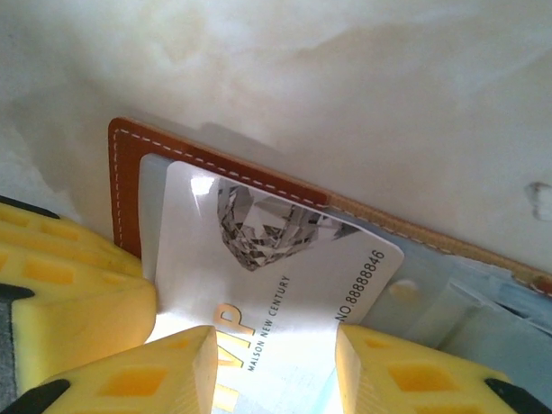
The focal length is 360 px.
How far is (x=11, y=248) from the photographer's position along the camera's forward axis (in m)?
0.079

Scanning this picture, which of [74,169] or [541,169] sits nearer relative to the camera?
[541,169]

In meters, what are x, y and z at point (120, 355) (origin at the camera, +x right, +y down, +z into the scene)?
(-0.032, 0.031, 0.072)

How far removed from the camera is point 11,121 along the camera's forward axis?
0.347ft

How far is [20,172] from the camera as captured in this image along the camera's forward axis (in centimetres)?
11.5

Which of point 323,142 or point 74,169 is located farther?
point 74,169

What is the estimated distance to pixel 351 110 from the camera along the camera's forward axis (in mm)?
69

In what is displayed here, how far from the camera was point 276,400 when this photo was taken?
11.2 cm

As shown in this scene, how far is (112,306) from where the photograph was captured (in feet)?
0.266

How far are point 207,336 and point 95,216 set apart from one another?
57 millimetres

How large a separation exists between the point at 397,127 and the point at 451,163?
0.012 meters

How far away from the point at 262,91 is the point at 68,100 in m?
0.056

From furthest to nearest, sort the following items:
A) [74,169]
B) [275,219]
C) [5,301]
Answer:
[74,169] > [275,219] > [5,301]

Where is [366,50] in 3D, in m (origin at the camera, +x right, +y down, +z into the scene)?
(0.016, -0.028, 0.064)

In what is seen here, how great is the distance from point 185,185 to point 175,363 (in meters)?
0.040

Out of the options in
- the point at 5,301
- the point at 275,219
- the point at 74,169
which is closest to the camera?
the point at 5,301

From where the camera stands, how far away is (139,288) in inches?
3.57

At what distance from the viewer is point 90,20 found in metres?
0.081

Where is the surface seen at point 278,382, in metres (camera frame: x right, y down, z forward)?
(0.001, 0.054, 0.108)

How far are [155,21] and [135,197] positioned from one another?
0.045 metres

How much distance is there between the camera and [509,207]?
2.64 inches

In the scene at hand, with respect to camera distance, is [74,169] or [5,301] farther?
[74,169]

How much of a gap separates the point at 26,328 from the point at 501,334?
0.096m
